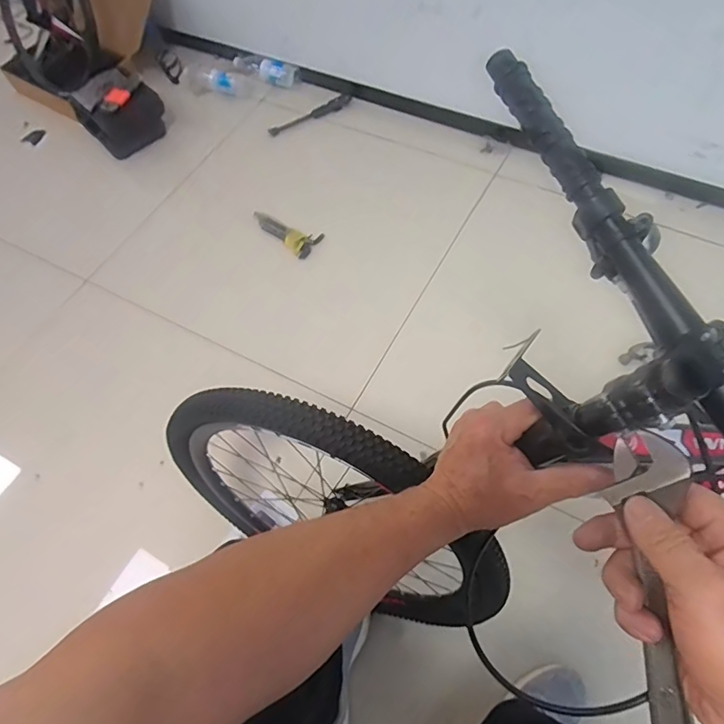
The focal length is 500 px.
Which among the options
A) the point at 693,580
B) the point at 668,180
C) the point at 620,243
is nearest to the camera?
the point at 693,580

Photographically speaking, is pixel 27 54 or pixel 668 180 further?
pixel 27 54

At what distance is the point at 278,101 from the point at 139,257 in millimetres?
672

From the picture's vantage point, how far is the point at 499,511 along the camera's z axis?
381 millimetres

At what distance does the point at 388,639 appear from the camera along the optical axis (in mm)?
882

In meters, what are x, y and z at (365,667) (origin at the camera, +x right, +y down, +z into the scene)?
(0.007, 0.533, 0.862)

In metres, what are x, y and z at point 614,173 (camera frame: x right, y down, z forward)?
(0.682, -0.507, 1.341)

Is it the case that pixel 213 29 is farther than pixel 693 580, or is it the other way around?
pixel 213 29

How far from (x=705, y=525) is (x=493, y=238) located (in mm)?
1090

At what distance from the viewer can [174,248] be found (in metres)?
1.374

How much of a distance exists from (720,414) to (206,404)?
0.519 metres

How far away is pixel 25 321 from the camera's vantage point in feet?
4.471

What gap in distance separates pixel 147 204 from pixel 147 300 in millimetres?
359

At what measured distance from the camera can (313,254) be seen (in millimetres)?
1301

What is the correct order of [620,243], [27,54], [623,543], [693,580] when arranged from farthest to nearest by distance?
[27,54] → [620,243] → [623,543] → [693,580]

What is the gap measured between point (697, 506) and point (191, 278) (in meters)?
1.286

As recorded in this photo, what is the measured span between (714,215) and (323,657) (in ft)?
4.682

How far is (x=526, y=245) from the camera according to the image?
125.2cm

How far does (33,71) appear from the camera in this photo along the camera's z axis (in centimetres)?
162.0

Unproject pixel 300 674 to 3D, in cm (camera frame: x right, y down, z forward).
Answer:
(-3.7, 18.9, 30.0)

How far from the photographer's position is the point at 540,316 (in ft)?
3.755

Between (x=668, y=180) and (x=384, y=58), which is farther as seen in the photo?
(x=384, y=58)

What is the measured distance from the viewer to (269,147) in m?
1.505
